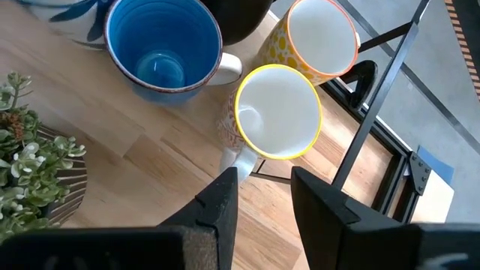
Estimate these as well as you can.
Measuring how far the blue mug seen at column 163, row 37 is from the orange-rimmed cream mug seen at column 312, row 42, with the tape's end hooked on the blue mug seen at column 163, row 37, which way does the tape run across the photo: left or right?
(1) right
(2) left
1
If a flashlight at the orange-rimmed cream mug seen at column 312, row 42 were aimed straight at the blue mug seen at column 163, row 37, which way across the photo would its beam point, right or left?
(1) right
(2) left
2
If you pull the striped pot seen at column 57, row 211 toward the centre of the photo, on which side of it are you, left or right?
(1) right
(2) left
1
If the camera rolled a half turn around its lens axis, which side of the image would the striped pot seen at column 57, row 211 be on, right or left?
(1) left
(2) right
2
